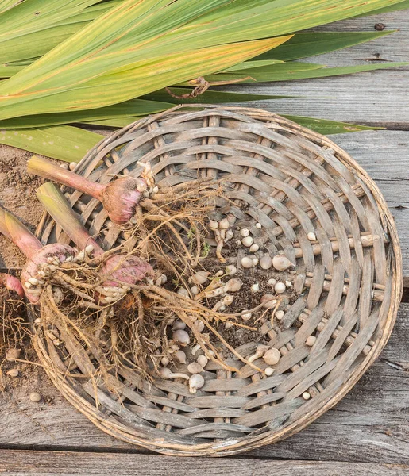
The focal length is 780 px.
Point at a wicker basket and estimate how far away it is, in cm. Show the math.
Position in the image: (321, 279)
Edge pixels: (200, 454), (295, 124)
Size in the image = √((295 − 200)² + (454 − 124)²) = 343 px
Real size ≈ 35.1 cm
Depth = focal length × real size ÷ size in the image = 780 × 35.1 ÷ 343 = 79.8 cm
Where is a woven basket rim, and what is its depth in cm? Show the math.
Position in the image: (308, 415)
Edge pixels: (171, 453), (324, 136)
Size in the image = √((324 − 171)² + (453 − 136)²) = 352 px
Real size ≈ 34.9 cm
Depth = focal length × real size ÷ size in the image = 780 × 34.9 ÷ 352 = 77.3 cm
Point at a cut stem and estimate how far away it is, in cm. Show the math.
Position in the image: (63, 177)
Edge pixels: (28, 162), (102, 193)
Size in the image = √((102 − 28)² + (193 − 162)²) = 80 px
Real size ≈ 8.2 cm
Depth = focal length × real size ÷ size in the image = 780 × 8.2 ÷ 80 = 79.9 cm
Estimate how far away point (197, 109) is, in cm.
84.6
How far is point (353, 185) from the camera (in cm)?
80.1
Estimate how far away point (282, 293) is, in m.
0.82
